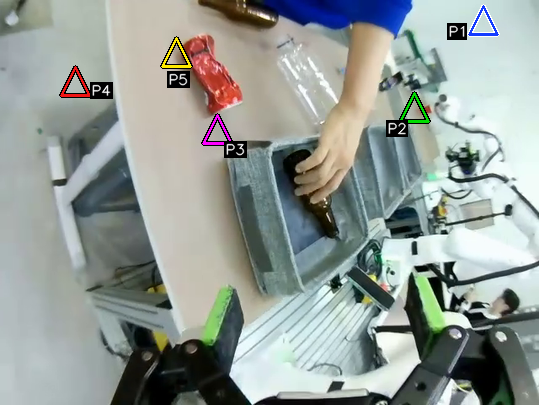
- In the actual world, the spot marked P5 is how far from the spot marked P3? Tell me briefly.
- About 13.9 centimeters.
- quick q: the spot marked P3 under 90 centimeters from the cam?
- Yes.
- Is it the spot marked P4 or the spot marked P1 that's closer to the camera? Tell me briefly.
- I'd say the spot marked P4.
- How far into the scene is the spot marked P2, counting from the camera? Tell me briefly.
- Around 214.0 centimeters.
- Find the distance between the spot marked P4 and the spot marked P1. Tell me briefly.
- Looks like 402.9 centimeters.
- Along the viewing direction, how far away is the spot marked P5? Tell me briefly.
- I'd estimate 41.2 centimeters.
